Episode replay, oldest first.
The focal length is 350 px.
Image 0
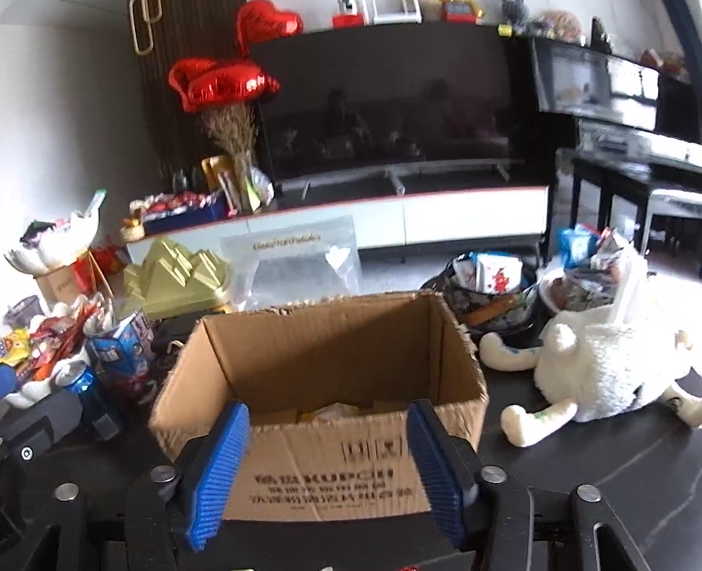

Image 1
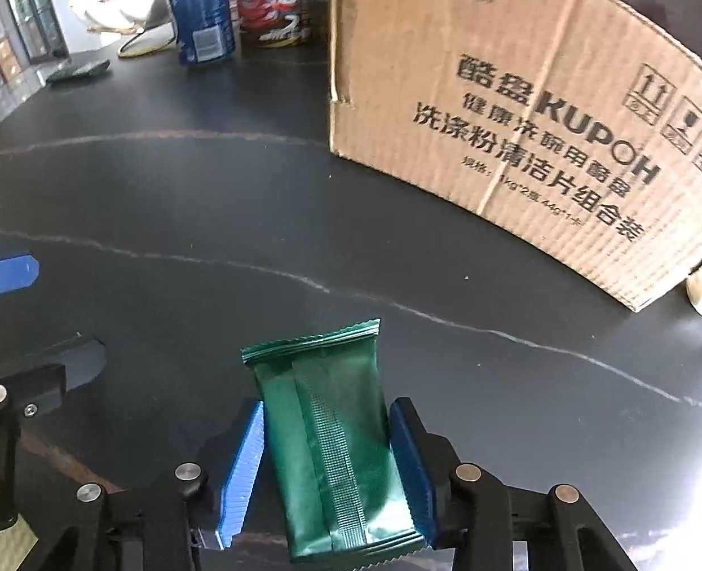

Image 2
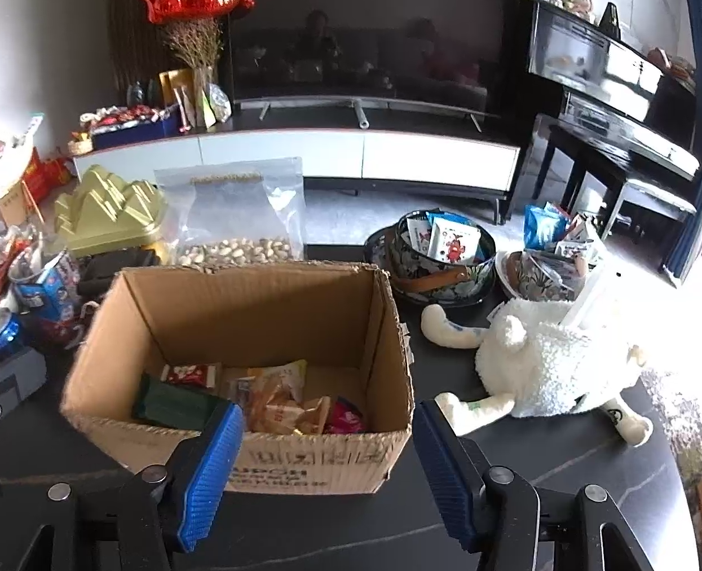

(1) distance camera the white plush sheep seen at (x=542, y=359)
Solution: The depth is 30.5 cm.
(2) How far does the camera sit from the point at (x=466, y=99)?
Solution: Looks like 141.8 cm.
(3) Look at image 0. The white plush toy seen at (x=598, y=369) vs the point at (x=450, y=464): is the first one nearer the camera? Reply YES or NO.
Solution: NO
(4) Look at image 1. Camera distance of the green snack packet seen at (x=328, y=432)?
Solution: Somewhere near 11.0 cm.
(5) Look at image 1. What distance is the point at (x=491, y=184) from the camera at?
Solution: Maybe 17.2 cm.
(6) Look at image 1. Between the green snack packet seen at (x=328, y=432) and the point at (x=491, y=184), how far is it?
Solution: Around 14.8 cm.
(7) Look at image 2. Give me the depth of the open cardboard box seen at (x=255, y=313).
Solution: About 31.2 cm from the camera.
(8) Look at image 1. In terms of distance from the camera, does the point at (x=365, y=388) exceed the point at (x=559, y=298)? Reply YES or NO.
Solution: NO
